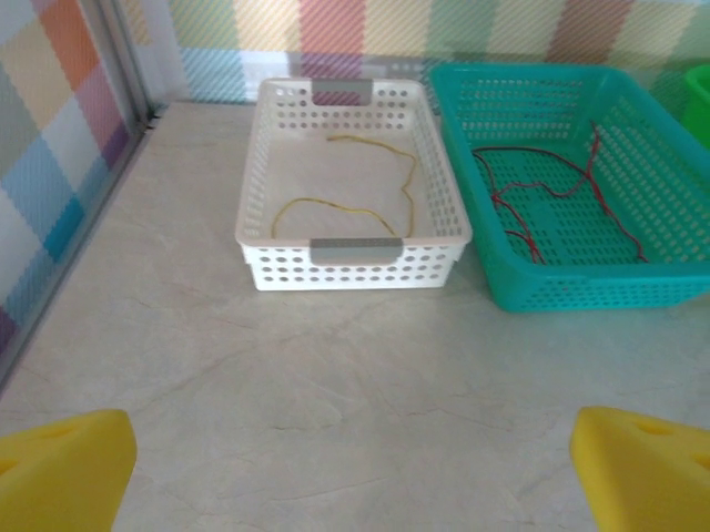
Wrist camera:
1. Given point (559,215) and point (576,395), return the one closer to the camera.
point (576,395)
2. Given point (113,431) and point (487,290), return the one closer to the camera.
point (113,431)
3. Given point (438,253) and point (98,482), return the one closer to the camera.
point (98,482)
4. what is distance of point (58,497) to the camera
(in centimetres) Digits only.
7.1
